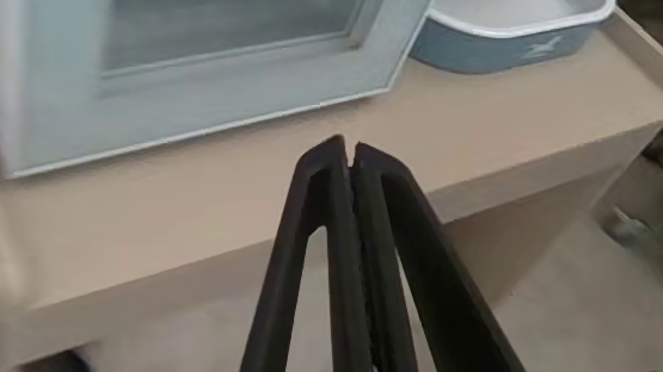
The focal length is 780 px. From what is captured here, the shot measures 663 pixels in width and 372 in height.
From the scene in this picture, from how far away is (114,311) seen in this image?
23.44 inches

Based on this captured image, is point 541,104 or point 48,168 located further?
point 541,104

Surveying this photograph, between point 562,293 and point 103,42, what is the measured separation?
1680mm

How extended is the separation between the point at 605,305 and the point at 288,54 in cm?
159.7

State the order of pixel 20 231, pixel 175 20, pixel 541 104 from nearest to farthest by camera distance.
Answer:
pixel 20 231 → pixel 175 20 → pixel 541 104

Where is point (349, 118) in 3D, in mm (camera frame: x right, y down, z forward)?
(17, -66, 765)

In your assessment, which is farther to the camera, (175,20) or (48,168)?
(175,20)

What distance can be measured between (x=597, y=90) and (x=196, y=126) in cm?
53.7

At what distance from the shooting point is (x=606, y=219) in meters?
2.174

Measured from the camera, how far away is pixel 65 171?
607 mm

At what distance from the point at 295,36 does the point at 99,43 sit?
0.756 ft

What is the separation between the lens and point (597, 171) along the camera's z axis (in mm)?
1016

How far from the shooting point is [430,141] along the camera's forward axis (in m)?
0.786

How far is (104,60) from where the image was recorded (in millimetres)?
533

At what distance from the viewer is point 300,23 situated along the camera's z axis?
723 mm

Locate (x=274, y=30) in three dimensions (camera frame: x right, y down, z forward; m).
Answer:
(-0.053, -0.143, 0.714)

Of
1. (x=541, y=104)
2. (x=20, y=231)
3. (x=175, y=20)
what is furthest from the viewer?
(x=541, y=104)

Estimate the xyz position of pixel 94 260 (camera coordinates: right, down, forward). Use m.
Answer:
(-0.175, 0.055, 0.565)

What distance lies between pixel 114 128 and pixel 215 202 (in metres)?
0.103

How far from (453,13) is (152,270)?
53.6 centimetres

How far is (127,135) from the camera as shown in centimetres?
60.7

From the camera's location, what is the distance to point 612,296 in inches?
80.71
